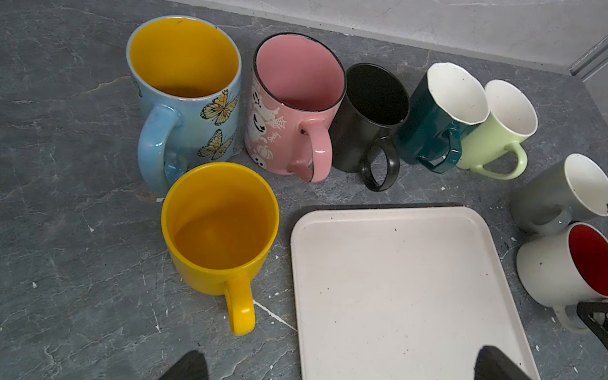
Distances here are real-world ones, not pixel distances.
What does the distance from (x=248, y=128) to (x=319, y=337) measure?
0.209m

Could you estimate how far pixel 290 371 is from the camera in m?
0.298

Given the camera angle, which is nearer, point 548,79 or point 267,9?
point 267,9

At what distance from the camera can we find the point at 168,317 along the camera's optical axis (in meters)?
0.298

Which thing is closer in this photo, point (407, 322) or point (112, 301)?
point (112, 301)

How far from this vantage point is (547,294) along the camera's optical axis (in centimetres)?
36.0

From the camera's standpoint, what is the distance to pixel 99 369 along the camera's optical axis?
0.896ft

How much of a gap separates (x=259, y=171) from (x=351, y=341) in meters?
0.197

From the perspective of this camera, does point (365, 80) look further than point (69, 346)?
Yes

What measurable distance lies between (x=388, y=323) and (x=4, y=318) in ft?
1.066

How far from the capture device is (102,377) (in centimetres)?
27.2

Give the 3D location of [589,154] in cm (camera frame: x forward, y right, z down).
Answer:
(54.6, 54.8, -6.4)

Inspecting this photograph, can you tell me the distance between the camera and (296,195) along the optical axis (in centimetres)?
37.3

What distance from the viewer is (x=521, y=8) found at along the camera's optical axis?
53.9cm

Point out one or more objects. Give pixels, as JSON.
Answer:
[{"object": "upright yellow mug", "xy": [218, 230]}]

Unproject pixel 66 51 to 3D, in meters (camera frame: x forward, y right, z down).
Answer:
(0.383, -0.255, -0.141)

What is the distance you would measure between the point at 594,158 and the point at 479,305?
0.431 m

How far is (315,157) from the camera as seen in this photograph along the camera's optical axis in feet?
0.898
